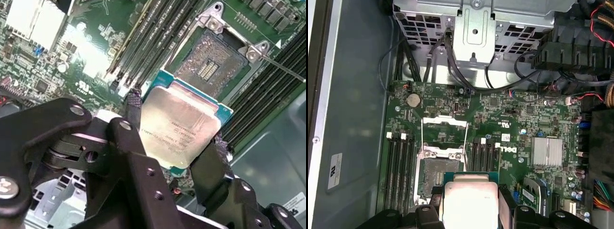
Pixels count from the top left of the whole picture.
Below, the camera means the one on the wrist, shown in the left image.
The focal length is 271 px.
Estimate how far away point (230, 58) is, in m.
0.252
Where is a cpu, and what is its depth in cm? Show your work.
Pixel: (187, 116)
Edge pixels: (141, 105), (206, 143)
Size in pixels = √((206 - 141)² + (143 - 105)²) = 75 px
Physical size ≈ 4.1 cm
Distance from the camera = focal length × physical size / size in pixels = 271 × 4.1 / 75 = 14.8 cm
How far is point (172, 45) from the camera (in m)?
0.250
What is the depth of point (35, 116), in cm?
8.9
